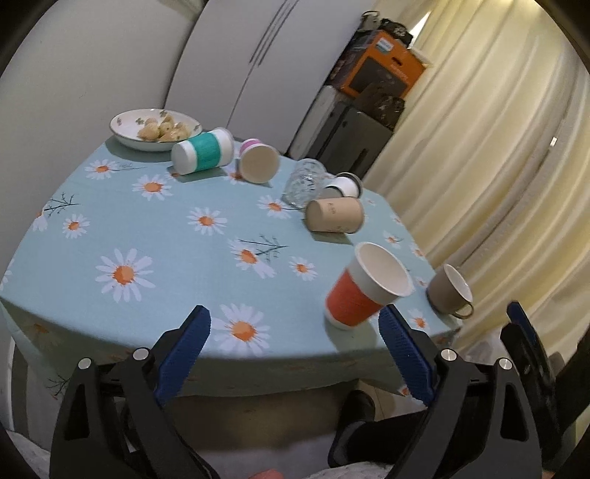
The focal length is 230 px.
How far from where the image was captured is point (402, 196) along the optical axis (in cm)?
119.2

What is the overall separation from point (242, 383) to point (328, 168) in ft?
4.145

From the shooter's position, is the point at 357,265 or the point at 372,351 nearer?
the point at 357,265

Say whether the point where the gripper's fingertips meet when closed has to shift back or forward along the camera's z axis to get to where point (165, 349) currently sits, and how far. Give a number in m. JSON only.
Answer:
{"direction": "back", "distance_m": 0.060}

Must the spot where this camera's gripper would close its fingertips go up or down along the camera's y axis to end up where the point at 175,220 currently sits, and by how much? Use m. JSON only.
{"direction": "up", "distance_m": 0.068}

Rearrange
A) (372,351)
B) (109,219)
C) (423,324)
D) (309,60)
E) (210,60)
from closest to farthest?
(109,219) < (372,351) < (423,324) < (210,60) < (309,60)

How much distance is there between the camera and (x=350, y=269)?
226 millimetres

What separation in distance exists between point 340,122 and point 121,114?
1.165 m

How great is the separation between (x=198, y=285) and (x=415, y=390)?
207 millimetres

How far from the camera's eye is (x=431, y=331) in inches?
13.25

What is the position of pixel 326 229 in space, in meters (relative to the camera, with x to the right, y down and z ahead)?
(0.050, -0.028, 0.369)

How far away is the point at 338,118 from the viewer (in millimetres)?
1197

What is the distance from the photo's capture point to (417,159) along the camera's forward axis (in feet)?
3.581

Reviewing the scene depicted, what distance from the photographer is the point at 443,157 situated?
962 mm

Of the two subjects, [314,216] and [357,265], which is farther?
[314,216]

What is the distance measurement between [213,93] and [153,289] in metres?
1.540

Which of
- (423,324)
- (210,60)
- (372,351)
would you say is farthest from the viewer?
(210,60)

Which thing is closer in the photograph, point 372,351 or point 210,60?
point 372,351

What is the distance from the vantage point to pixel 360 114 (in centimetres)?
106.3

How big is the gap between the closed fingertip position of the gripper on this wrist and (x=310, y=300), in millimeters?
145

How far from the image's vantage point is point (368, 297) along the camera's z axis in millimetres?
213

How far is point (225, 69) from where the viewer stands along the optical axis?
3.623ft

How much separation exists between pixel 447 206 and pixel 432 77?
32.54 inches

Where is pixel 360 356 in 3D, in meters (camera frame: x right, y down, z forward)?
(0.083, 0.141, 0.260)

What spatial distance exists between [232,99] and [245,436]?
1.735 metres

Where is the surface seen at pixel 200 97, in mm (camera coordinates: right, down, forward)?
(-645, -1010, 1206)

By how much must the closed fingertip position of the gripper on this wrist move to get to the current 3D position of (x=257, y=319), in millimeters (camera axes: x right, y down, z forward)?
(-38, 39, 90)
